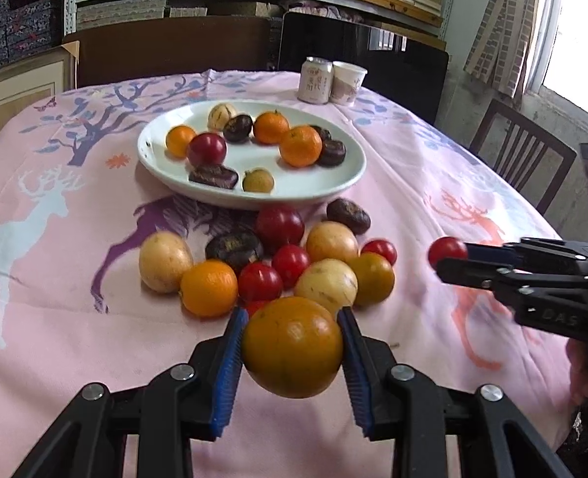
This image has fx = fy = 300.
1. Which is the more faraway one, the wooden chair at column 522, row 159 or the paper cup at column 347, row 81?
wooden chair
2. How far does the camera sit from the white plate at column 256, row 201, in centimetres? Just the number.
24.1
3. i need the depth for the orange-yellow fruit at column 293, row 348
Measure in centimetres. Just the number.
9.4
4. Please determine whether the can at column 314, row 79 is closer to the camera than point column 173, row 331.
No
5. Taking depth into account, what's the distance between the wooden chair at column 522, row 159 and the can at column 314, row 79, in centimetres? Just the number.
75.2
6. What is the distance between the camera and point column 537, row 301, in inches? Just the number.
4.4
